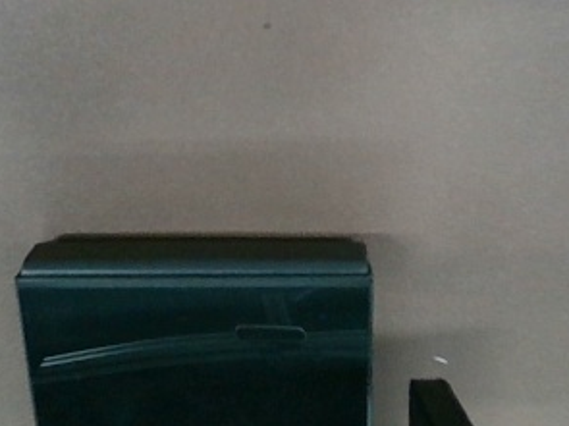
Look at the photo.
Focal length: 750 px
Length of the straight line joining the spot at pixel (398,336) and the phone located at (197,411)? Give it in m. 0.047
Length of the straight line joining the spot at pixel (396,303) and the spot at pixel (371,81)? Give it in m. 0.050
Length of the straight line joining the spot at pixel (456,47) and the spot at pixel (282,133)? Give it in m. 0.038
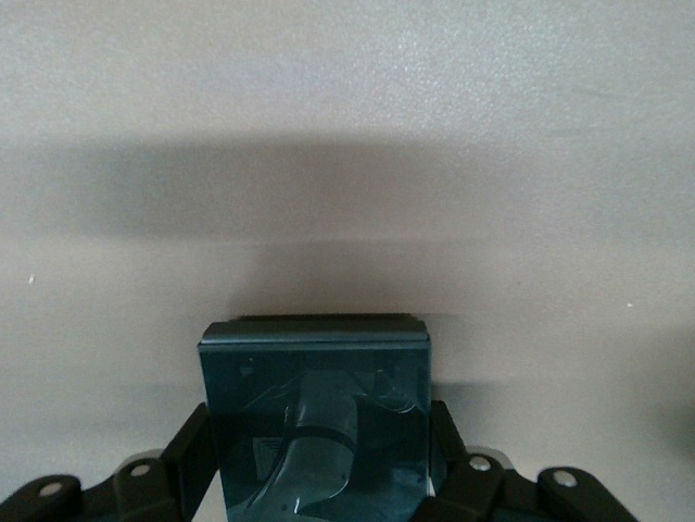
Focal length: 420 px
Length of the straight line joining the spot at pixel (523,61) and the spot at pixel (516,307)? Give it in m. 0.076
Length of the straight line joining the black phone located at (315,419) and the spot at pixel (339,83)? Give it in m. 0.103
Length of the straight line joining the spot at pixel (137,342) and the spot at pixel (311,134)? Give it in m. 0.096
